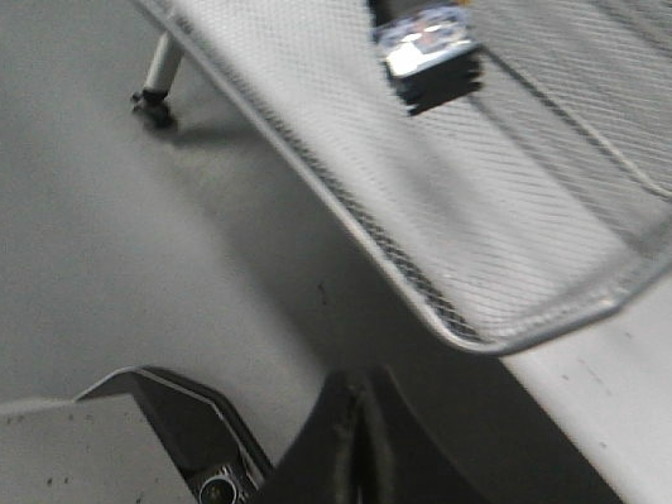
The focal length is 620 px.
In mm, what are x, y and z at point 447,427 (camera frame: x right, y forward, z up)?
(182, 1011, -285)

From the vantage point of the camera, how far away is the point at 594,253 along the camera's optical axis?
1.026 ft

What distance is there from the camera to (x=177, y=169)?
1278 millimetres

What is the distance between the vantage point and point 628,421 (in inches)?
11.07

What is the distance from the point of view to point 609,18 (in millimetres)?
362

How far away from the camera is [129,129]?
132.7cm

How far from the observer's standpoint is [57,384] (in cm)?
113.4

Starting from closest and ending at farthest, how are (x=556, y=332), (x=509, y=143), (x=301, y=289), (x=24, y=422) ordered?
(x=556, y=332), (x=509, y=143), (x=24, y=422), (x=301, y=289)

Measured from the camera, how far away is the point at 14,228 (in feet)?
4.183

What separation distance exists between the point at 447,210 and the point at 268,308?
833 mm

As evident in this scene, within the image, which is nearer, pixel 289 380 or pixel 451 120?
pixel 451 120

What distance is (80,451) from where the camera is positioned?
684 mm

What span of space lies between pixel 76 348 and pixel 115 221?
0.254 m

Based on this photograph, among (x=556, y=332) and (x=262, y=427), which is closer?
(x=556, y=332)

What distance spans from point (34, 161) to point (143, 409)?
0.677 meters

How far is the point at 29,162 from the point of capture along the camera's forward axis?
1.323 metres

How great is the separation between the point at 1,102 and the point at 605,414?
57.08 inches

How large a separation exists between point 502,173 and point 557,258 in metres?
0.055

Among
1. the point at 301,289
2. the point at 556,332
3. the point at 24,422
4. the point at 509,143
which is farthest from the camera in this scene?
the point at 301,289

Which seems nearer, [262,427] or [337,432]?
[337,432]

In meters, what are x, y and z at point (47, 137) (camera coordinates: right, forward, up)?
(-0.610, 1.342, 0.243)

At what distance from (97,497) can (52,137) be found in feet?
3.020

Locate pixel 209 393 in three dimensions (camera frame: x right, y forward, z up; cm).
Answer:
(-21.0, 104.2, -23.4)
